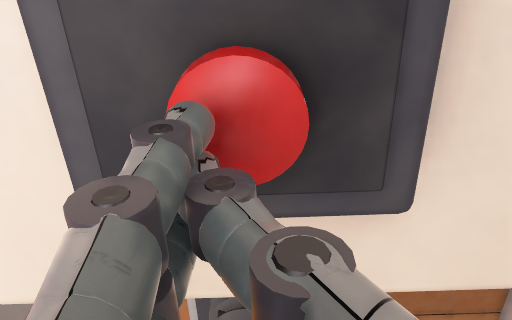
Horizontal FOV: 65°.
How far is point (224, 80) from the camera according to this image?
144 mm

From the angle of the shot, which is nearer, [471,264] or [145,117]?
[145,117]

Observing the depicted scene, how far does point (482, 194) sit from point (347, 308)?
260 millimetres

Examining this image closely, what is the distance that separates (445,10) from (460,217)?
176 millimetres

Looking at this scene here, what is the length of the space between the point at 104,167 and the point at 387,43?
14.1cm

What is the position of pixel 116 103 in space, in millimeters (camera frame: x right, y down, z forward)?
(-62, -25, 179)

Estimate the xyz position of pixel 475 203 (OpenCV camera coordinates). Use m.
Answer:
(0.155, 0.031, 0.284)

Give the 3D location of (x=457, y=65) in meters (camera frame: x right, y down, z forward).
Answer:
(0.118, -0.056, 0.236)

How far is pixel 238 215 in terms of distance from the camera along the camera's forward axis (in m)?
0.089

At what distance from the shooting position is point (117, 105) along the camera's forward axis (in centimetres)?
17.9

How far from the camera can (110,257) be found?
62mm

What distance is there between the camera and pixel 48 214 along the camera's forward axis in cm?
28.6

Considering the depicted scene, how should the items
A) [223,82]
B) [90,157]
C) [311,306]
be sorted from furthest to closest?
[90,157], [223,82], [311,306]

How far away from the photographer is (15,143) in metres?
0.259

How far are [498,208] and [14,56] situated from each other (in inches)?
13.01

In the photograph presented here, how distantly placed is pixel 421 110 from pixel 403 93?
1.3cm

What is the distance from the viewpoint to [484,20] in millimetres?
224

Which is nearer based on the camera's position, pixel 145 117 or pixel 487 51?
pixel 145 117

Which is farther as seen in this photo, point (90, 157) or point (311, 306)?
point (90, 157)

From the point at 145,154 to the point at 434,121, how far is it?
21.1 centimetres

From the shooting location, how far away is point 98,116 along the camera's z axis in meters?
0.182

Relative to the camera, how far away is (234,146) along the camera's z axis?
0.500 feet

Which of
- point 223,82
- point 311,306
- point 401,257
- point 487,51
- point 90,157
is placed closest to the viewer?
point 311,306
